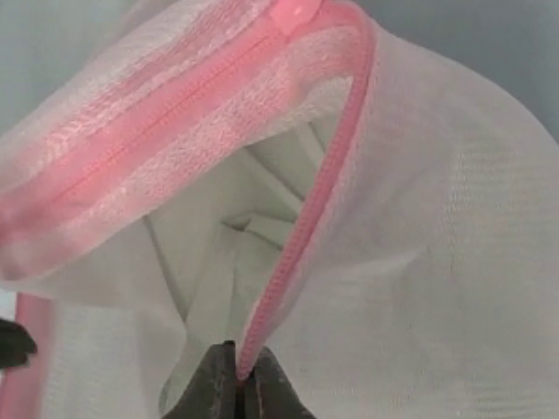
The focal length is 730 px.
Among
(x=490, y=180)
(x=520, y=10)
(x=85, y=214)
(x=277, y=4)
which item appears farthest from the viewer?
(x=520, y=10)

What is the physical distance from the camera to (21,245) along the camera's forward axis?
17.8 cm

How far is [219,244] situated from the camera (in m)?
0.259

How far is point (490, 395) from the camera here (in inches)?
8.32

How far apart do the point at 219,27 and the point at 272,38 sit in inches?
0.44

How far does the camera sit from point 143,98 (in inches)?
6.04

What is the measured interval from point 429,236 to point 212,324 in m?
0.098

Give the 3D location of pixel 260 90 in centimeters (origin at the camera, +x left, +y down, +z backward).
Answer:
(0.4, -2.3, -14.7)

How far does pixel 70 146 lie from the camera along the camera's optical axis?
16.2 centimetres

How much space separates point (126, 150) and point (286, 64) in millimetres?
40

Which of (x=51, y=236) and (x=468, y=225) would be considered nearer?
(x=51, y=236)

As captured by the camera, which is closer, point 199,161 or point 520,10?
point 199,161

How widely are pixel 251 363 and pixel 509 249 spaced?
10.3 centimetres

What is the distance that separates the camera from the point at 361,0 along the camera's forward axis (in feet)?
0.833

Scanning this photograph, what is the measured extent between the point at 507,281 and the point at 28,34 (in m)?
0.232

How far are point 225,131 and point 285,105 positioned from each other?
14 mm

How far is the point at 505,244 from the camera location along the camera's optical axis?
201mm

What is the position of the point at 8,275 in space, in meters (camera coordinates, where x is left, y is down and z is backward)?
(0.070, 0.017, -0.186)

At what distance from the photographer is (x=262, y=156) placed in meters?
0.255

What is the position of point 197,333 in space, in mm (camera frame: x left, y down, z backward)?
(30, 45, -259)

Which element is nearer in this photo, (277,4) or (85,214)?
(277,4)

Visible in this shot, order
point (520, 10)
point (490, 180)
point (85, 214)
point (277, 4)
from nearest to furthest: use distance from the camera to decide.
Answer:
point (277, 4) < point (85, 214) < point (490, 180) < point (520, 10)

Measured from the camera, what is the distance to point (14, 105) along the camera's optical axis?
0.334 m
